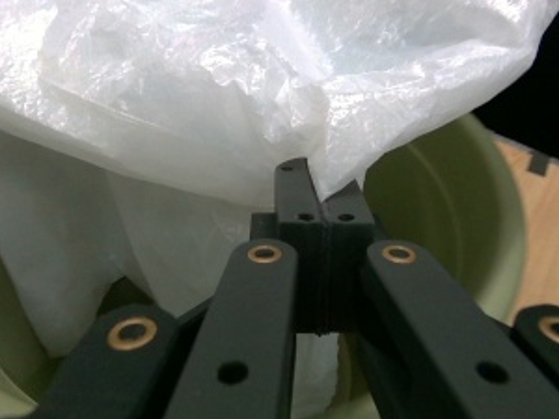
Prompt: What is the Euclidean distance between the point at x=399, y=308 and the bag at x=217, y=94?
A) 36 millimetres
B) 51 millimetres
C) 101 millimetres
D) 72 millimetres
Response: D

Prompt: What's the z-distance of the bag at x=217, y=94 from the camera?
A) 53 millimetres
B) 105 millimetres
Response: B

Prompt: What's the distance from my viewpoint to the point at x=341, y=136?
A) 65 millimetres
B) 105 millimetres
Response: B

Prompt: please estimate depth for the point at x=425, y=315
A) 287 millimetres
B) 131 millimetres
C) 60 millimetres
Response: C

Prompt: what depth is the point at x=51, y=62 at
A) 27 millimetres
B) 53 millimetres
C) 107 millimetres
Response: C

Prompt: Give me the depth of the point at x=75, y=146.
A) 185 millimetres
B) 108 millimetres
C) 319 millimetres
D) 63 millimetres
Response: B

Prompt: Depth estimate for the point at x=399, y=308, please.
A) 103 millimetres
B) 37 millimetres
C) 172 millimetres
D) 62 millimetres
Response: D

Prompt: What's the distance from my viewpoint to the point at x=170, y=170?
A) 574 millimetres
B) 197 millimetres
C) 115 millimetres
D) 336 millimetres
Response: C

